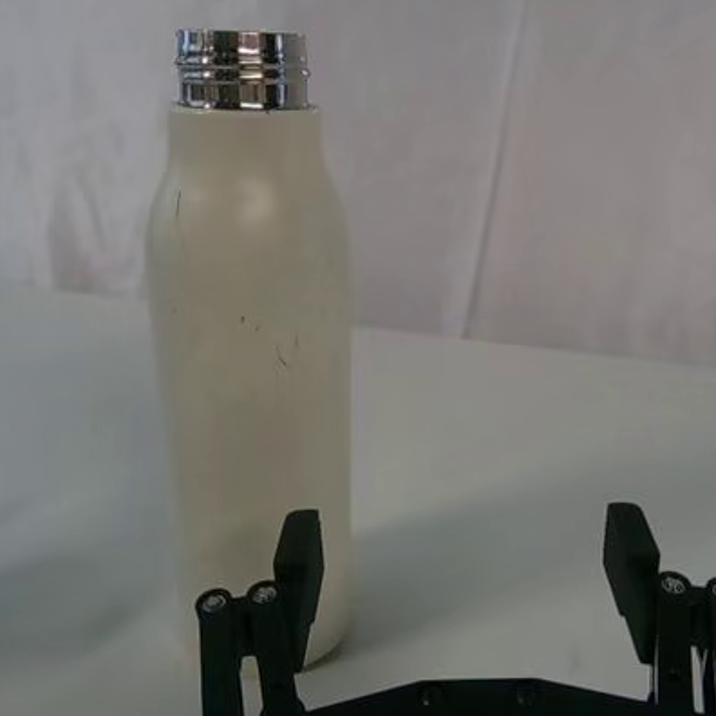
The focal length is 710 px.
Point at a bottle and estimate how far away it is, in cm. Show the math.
Pixel: (246, 219)
Opposite edges: (156, 349), (347, 341)
Apparent size = √((347 − 156)² + (349 − 341)²) = 191 px
Real size ≈ 5.9 cm
Distance = focal length × real size ÷ apparent size = 710 × 5.9 ÷ 191 = 21.9 cm
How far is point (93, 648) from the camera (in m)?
0.270
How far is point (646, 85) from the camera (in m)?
0.548
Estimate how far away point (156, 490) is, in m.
0.371
